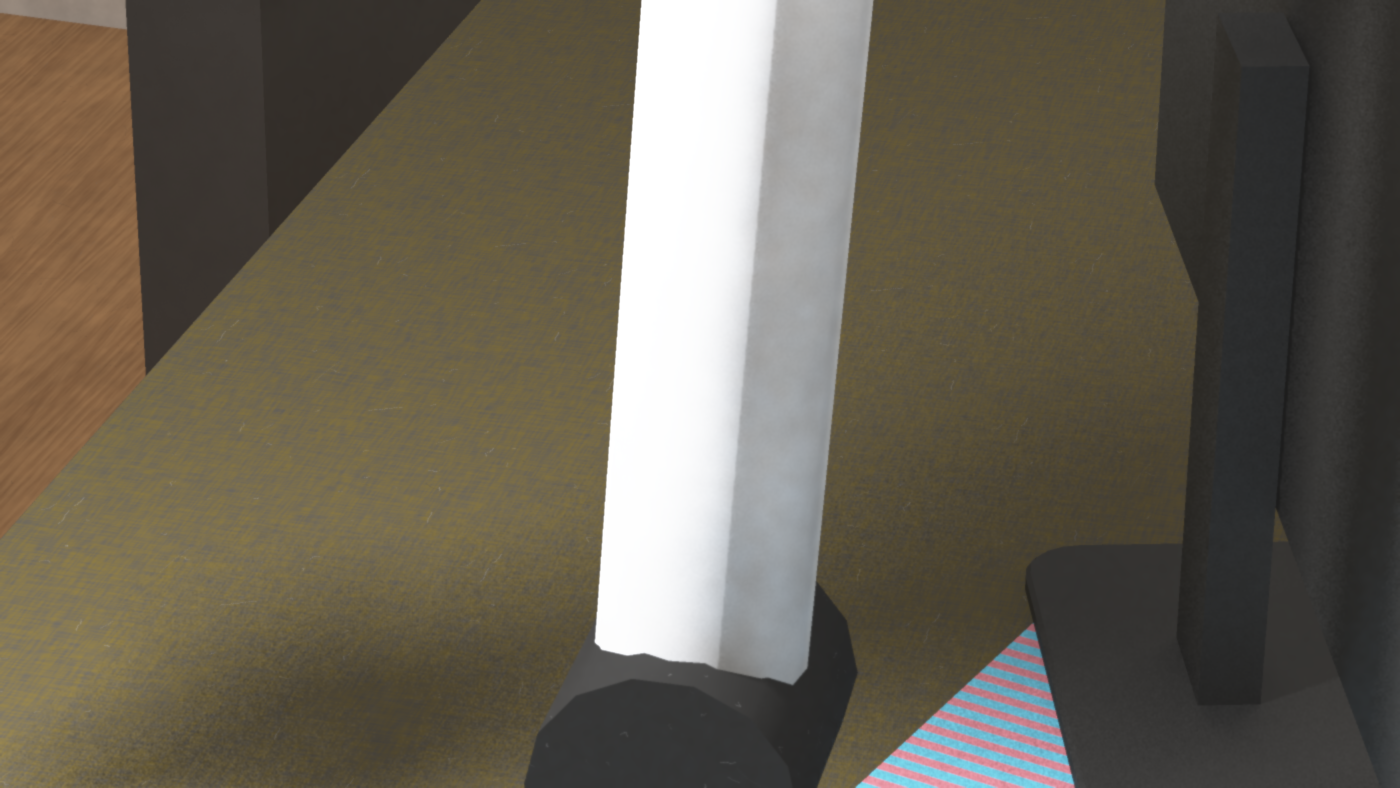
distance from camera to the spot at (x=596, y=746) (cm) ... 137
viewer distance to the spot at (x=821, y=443) (cm) ... 135
the spot at (x=1165, y=769) distance from viewpoint (cm) ... 163
depth reading for the spot at (x=102, y=444) (cm) ... 189
straight-line distance the spot at (x=923, y=324) to the spot at (x=596, y=746) (cm) ... 68
